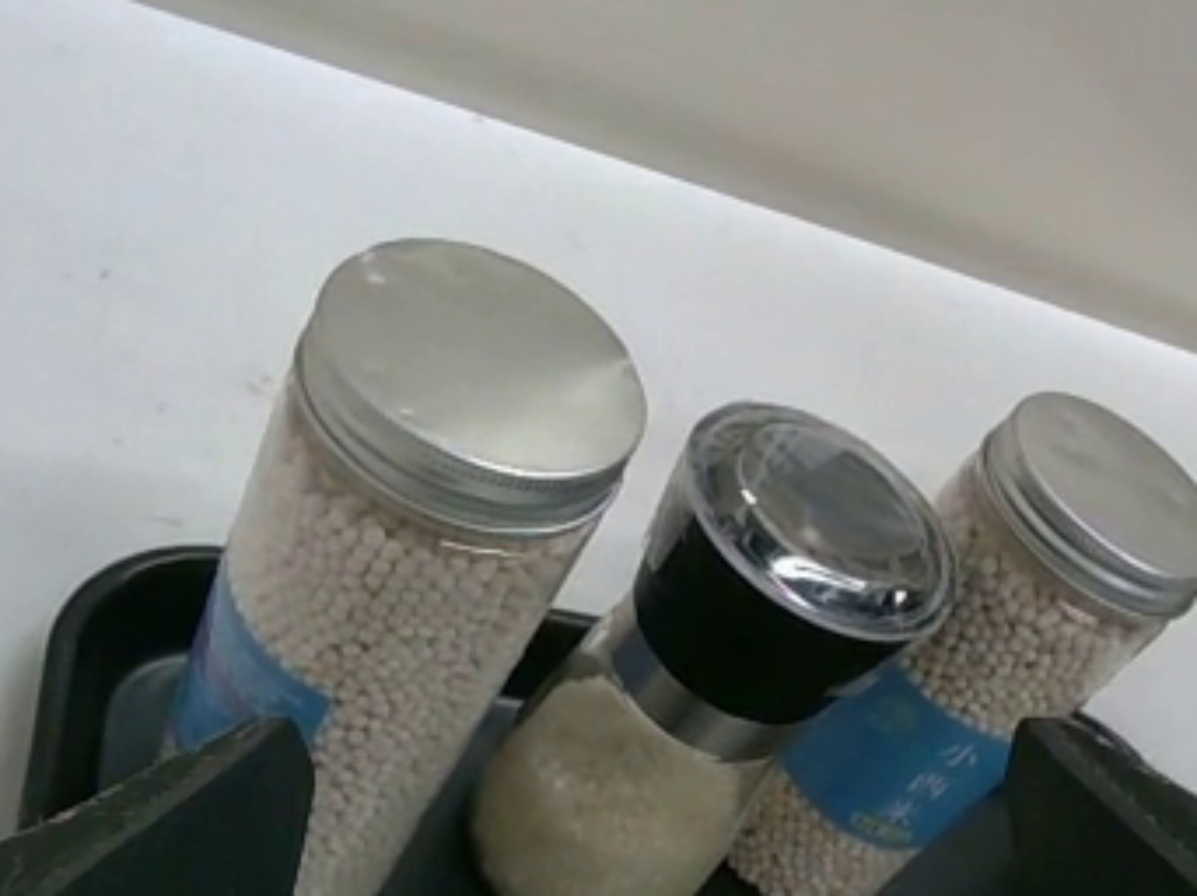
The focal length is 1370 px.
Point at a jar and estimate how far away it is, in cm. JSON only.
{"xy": [460, 404], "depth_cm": 21.4}
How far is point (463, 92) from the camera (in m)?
0.62
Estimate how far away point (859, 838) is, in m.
0.35
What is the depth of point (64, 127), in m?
0.46
